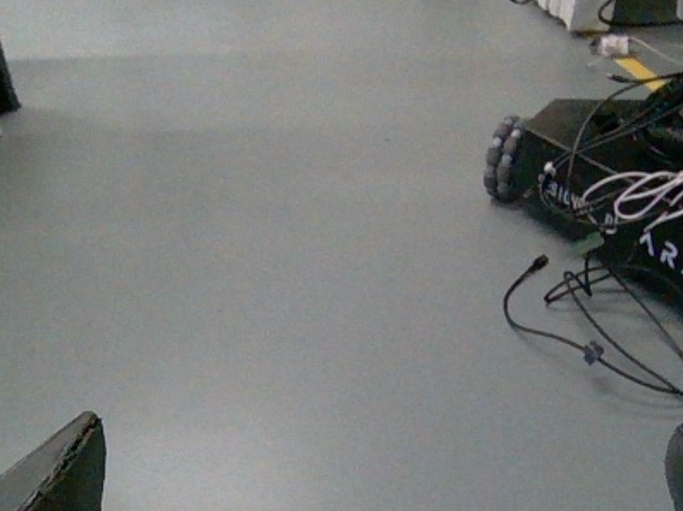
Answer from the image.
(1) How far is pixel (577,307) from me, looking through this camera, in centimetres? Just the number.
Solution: 97.3
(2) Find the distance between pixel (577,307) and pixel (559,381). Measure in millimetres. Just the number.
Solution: 170
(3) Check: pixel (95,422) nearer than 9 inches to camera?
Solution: yes
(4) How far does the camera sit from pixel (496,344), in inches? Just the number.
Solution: 35.6
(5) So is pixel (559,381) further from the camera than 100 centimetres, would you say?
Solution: no
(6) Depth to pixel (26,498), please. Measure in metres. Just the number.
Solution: 0.077
